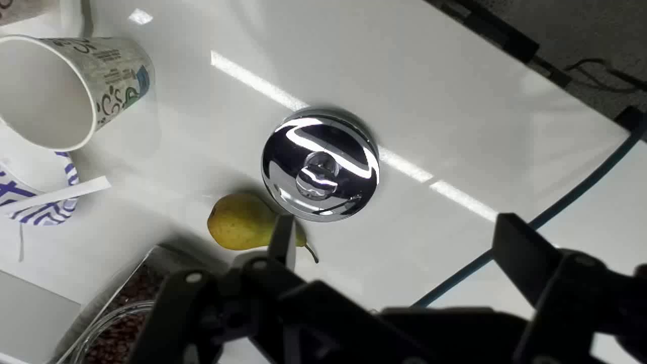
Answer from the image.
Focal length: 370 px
Seen from the camera, point x=166, y=233 lies at a depth of 48.3 centimetres.
Seen from the camera, point x=281, y=165 lies at a depth of 39.7 centimetres.
Seen from the camera, point x=609, y=96 lies at a depth of 113.7 centimetres.
